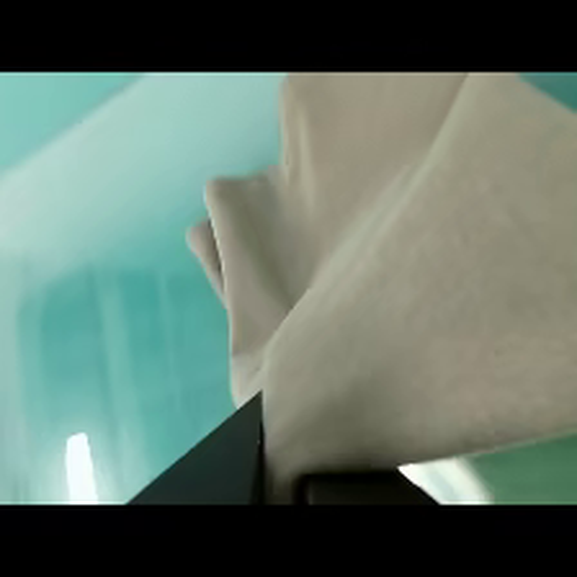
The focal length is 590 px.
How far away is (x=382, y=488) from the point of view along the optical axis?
0.109 metres

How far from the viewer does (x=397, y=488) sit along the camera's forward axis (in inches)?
4.26
